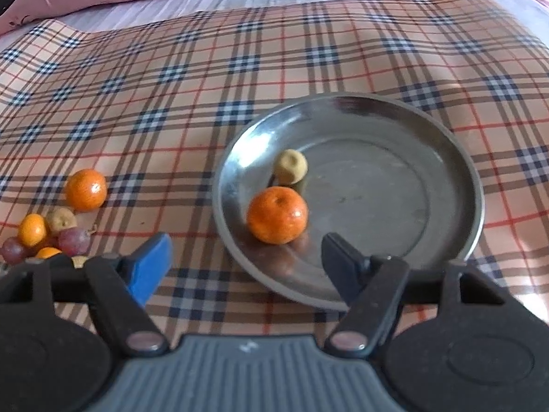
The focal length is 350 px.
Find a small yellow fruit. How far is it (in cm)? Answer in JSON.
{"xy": [290, 166], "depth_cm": 28.1}
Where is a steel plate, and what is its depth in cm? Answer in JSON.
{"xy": [390, 181], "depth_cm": 27.9}
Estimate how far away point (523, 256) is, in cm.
19.8
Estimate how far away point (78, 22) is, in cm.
75.7
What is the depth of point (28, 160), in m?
0.379
